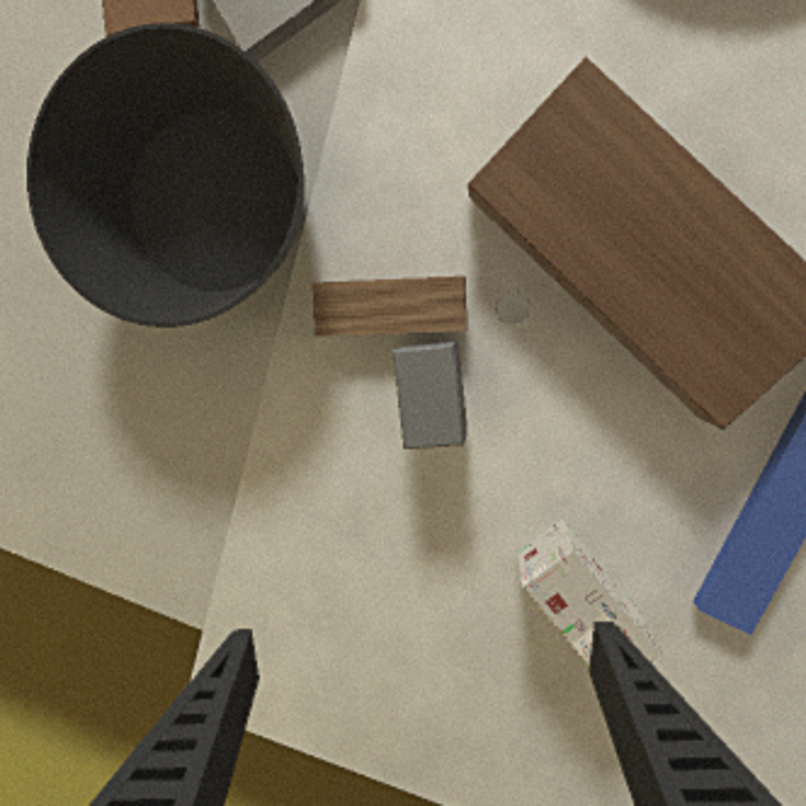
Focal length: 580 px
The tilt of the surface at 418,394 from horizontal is 0°.
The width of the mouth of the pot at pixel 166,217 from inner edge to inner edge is 0.143 m.
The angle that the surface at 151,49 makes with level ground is 73°.
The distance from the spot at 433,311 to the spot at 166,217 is 0.173 m.
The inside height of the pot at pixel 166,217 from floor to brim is 0.057 m.
